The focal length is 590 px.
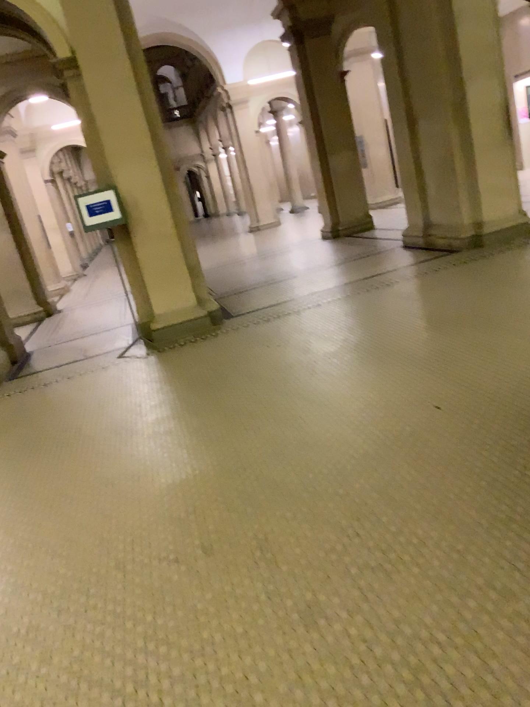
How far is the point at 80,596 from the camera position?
244cm

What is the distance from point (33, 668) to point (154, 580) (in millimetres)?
535

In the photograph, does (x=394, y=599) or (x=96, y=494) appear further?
(x=96, y=494)

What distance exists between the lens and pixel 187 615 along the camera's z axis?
2.18 metres

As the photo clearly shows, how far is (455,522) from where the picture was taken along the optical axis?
233 cm

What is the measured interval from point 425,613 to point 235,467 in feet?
5.06

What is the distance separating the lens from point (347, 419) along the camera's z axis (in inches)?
139

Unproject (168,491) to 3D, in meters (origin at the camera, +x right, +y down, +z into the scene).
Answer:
(-0.52, 0.79, 3.18)

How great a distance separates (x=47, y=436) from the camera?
14.8ft

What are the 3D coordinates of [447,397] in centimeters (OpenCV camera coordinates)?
(109, 31, 349)

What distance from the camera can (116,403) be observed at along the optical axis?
4.90 metres

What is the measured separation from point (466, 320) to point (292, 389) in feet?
5.31

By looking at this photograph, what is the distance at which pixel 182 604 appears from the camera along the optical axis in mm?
2246

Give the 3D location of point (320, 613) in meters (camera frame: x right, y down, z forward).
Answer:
(0.20, 0.93, 2.03)

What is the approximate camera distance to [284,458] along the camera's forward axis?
3.23 m

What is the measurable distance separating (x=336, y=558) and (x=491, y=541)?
58 cm

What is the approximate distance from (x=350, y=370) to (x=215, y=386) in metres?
1.10

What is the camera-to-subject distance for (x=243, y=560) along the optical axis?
242 centimetres

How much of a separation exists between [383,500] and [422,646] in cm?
84
